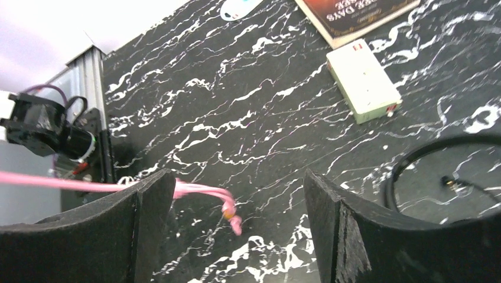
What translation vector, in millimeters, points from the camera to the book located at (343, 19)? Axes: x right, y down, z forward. (151, -204, 415)
